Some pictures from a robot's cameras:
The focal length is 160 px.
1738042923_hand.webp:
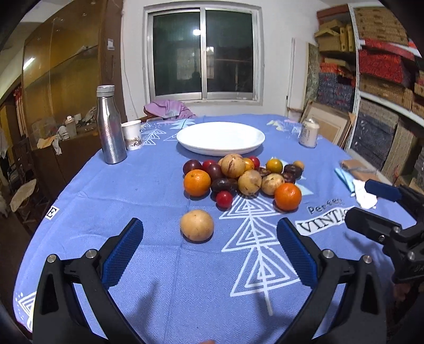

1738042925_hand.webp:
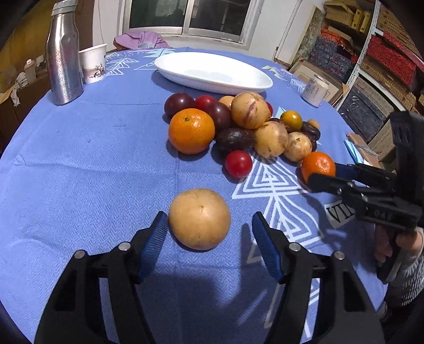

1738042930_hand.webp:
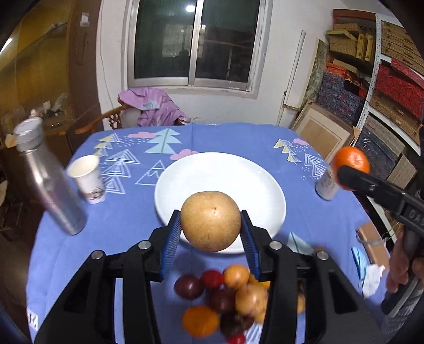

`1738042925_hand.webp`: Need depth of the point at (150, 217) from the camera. ~0.121 m
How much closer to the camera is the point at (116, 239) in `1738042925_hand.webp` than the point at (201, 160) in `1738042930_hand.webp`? 0.294 m
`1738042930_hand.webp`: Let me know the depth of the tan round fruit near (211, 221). ~0.103 m
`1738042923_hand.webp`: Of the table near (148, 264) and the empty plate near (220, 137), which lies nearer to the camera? The table
